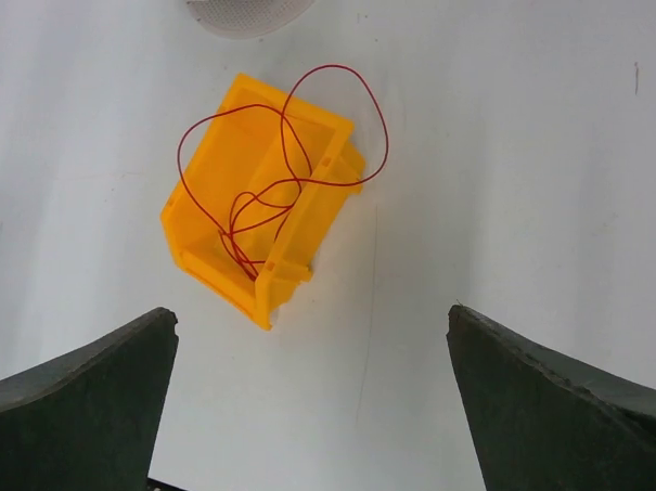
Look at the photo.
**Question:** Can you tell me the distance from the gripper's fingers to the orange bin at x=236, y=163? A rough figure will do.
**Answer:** 30 cm.

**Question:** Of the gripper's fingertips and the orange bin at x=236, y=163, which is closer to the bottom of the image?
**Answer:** The gripper's fingertips.

